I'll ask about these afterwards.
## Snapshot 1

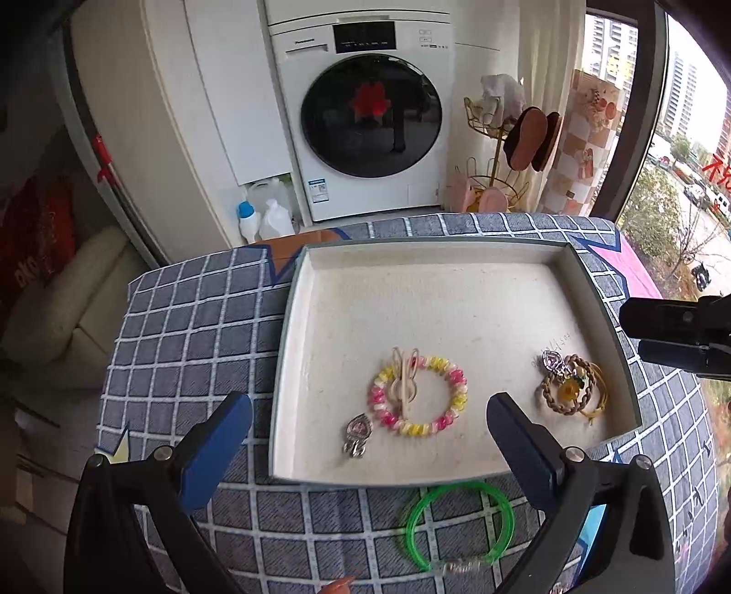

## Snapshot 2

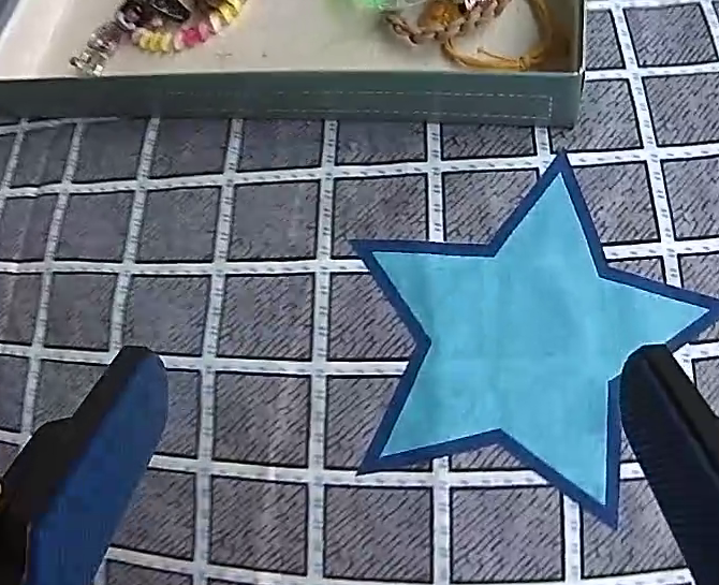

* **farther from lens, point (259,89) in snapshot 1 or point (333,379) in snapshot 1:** point (259,89) in snapshot 1
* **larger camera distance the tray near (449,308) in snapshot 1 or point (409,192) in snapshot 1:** point (409,192) in snapshot 1
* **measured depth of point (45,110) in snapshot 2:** 30 centimeters
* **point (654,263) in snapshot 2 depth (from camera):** 22 centimeters
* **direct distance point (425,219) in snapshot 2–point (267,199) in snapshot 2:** 7 centimeters
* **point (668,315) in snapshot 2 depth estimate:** 22 centimeters
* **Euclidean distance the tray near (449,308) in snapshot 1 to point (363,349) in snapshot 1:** 9 centimeters
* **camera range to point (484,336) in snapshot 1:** 23 centimeters
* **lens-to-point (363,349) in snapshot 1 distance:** 24 centimeters
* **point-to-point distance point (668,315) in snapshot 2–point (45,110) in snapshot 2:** 30 centimeters
